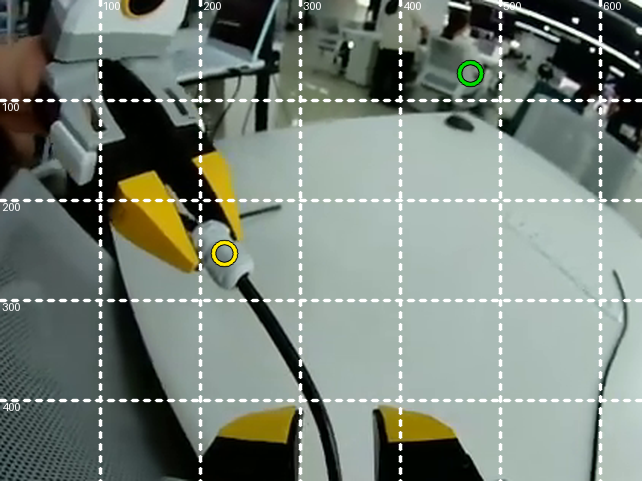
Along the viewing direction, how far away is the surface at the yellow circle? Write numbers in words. Twelve centimetres.
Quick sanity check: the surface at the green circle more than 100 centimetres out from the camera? Yep.
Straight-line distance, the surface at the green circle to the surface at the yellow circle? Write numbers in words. Three hundred twenty-four centimetres.
